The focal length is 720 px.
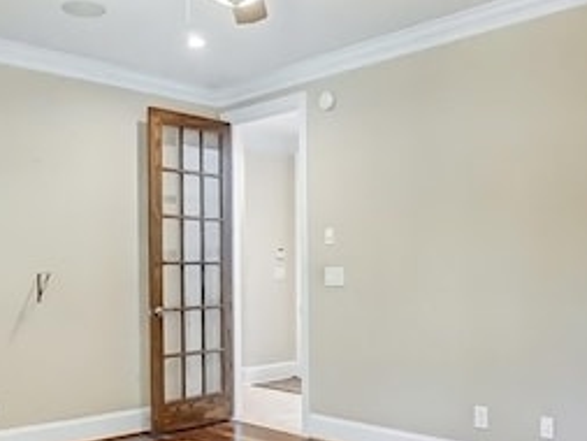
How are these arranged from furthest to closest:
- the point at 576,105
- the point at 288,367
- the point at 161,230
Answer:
1. the point at 288,367
2. the point at 161,230
3. the point at 576,105

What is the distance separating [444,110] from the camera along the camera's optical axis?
4462 millimetres

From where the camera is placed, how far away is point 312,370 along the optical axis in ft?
16.8

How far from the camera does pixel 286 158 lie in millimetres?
8304

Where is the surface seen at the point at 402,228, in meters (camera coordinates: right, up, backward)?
(0.70, -0.06, -4.65)

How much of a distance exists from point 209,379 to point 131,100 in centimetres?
226

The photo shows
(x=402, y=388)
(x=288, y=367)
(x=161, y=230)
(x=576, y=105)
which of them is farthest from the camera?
(x=288, y=367)

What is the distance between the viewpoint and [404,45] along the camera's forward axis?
15.3 ft

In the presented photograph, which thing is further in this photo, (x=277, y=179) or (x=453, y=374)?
(x=277, y=179)

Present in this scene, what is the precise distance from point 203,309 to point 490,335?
2471 millimetres

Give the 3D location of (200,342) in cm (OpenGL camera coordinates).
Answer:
(-74, -99, -571)

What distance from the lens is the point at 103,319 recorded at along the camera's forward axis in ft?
16.9

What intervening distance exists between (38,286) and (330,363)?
207 cm

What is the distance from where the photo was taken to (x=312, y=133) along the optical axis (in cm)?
528

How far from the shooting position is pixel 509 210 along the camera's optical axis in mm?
4112

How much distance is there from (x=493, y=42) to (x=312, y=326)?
2254mm

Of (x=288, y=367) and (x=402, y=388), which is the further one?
(x=288, y=367)

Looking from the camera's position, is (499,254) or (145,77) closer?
(499,254)

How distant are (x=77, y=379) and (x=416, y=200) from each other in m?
2.64

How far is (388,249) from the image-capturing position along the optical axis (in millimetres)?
4725

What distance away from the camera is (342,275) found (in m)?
5.02

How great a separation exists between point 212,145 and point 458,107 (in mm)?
2219

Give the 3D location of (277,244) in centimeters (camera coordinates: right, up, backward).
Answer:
(-19, -29, -816)
